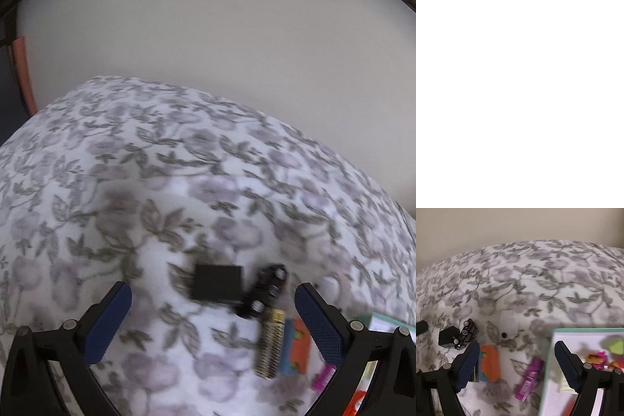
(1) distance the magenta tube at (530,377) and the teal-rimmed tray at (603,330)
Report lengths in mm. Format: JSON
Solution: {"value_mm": 147}
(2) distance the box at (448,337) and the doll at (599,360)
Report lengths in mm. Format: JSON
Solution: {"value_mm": 293}
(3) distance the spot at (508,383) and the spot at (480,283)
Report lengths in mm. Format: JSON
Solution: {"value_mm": 263}
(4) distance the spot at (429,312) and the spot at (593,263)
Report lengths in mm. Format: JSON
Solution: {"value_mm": 548}
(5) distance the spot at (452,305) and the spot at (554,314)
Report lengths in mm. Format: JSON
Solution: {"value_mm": 278}
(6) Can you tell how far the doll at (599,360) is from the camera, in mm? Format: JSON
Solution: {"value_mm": 143}
